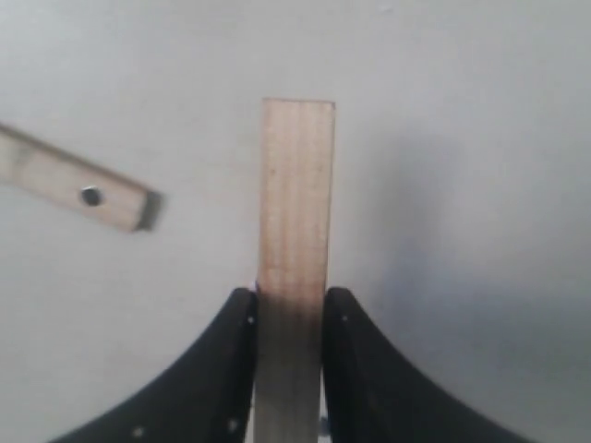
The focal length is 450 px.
**Question:** Which is at less depth: the spot at 174,75 or the spot at 284,112?
**Answer:** The spot at 284,112 is nearer the lens.

**Question:** is the stick at 296,221 further away than 200 mm from cam
Write 1 for yes and 0 for no.
**Answer:** 0

**Question:** The spot at 495,380 — depth? A rough figure will do.
**Answer:** Looks like 185 mm.

**Question:** i need the depth for the spot at 29,387
A rough figure will do.
**Answer:** Maybe 189 mm.

**Question:** I'd like the distance from the camera to the spot at 94,23. A rough figure will do.
**Answer:** Around 160 mm.

**Question:** Checking: how far is the spot at 92,271 from my camera right now? A rough figure will do.
**Answer:** Somewhere near 177 mm.

